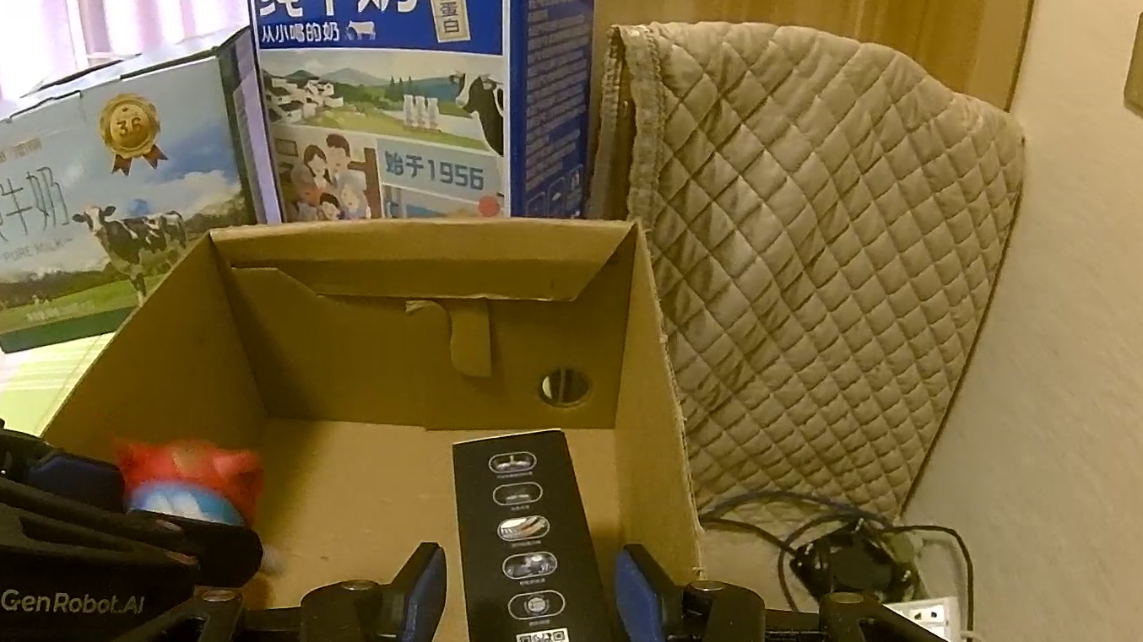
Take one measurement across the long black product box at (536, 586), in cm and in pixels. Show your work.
True size: about 4.3 cm
Edge pixels: (465, 594), (601, 580)
Size in pixels = sqrt((601 - 465)^2 + (594 - 580)^2) = 137 px
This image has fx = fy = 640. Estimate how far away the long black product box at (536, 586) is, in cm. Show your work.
Depth = focal length * true size / size in pixels = 640 * 4.3 / 137 = 20.1 cm
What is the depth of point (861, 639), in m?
0.07
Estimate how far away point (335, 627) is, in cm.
8.4
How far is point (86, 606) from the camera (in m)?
0.09
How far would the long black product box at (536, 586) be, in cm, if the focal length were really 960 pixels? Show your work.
Depth = focal length * true size / size in pixels = 960 * 4.3 / 137 = 30.1 cm
